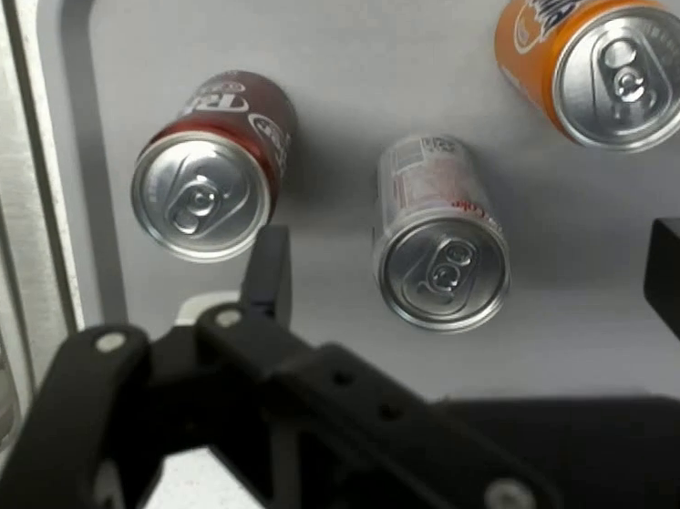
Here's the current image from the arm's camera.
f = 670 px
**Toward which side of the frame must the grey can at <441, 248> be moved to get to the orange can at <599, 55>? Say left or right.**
Right

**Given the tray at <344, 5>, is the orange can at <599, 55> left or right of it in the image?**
Right

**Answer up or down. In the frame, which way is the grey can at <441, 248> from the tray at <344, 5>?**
Down

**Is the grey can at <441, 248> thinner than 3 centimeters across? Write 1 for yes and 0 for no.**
0

